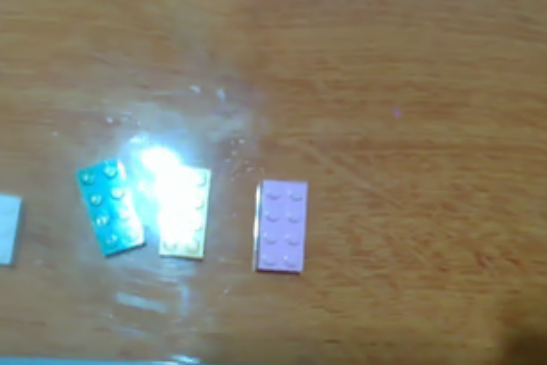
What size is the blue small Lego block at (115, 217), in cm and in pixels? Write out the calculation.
True span ≈ 3.1 cm
Endpoints: (98, 165), (126, 249)
Span in pixels = √((126 - 98)² + (249 - 165)²) = 89 px
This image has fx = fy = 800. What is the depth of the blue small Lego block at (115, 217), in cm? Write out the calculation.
Distance from the camera = focal length · true span / span in pixels = 800 · 3.1 / 89 = 27.9 cm
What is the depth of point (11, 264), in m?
0.292
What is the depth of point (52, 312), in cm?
29.3
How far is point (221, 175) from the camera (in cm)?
29.6
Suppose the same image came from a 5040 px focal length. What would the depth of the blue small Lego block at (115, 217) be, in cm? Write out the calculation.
Distance from the camera = focal length · true span / span in pixels = 5040 · 3.1 / 89 = 175.6 cm
